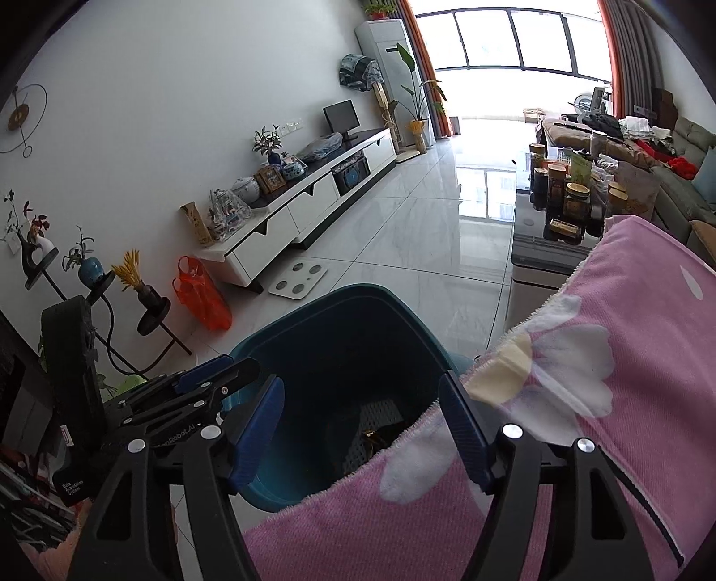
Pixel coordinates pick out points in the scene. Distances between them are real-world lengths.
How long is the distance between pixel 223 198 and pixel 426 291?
124.5 cm

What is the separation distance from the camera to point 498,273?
1.14 meters

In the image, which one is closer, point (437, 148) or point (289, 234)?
point (289, 234)

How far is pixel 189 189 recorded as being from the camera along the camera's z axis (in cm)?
127.5

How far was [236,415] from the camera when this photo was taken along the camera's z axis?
0.08 m

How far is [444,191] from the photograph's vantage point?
1821 mm

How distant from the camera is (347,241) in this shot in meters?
1.67

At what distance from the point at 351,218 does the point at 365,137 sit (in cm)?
90.4

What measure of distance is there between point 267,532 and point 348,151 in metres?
2.19

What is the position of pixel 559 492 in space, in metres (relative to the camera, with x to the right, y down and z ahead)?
(0.061, 0.057, 0.054)

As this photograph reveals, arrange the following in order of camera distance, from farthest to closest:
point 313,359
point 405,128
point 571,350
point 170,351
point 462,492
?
point 405,128 > point 170,351 > point 313,359 > point 571,350 > point 462,492

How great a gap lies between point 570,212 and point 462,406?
880mm

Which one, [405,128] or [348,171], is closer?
[348,171]

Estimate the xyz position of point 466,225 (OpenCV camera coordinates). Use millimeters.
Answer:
(610, -492, 1465)

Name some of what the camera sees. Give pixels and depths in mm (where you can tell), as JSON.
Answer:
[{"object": "tabletop", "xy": [533, 255], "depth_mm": 635}, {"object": "wrapper", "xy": [374, 436]}]

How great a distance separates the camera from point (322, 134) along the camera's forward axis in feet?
6.61

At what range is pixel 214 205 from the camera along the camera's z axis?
4.474 ft

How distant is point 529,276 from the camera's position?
60.8 centimetres
